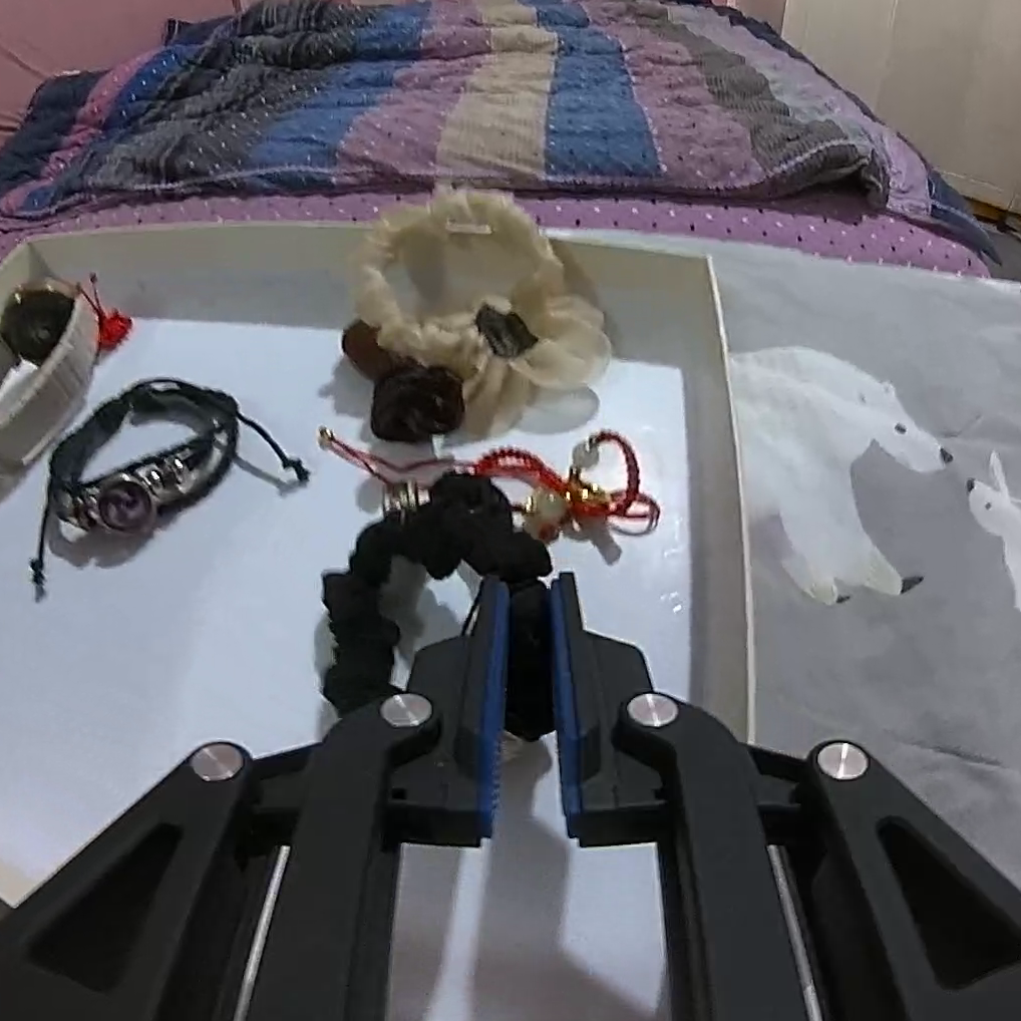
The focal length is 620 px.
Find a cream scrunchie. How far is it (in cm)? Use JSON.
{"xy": [472, 291], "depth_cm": 21.0}
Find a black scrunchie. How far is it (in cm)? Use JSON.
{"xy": [374, 606], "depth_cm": 13.9}
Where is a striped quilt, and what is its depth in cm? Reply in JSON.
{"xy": [472, 93], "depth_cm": 101.0}
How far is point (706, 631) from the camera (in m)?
0.147
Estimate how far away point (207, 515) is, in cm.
17.3
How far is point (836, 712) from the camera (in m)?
0.135
